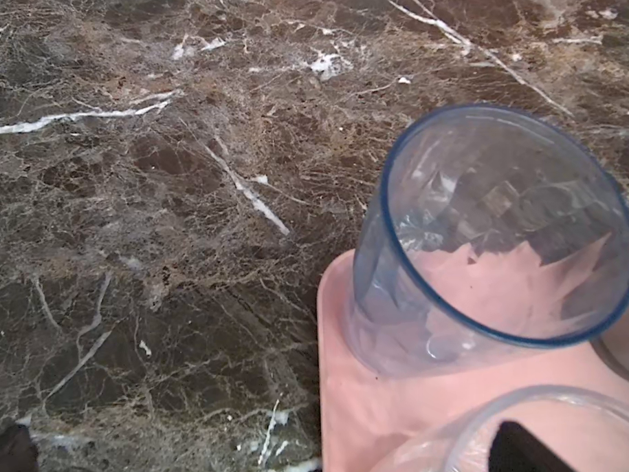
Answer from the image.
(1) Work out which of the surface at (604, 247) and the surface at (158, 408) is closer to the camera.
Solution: surface at (604, 247)
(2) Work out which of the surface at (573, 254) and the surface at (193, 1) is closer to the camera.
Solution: surface at (573, 254)
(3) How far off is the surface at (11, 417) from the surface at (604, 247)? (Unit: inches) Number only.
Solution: 11
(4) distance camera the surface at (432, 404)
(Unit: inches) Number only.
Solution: 11
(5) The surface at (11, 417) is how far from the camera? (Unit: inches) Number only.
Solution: 10
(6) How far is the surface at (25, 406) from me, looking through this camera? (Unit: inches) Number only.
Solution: 10
